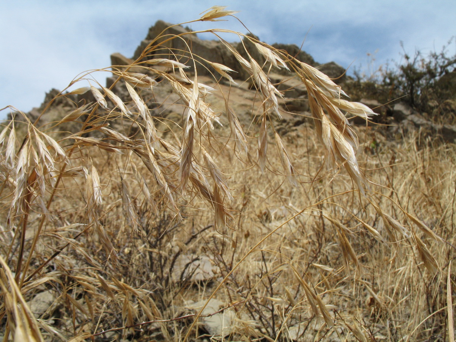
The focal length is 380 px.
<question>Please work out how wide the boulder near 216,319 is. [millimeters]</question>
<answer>150 millimeters or so.</answer>
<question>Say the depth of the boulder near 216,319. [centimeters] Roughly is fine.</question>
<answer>127 centimeters from the camera.</answer>
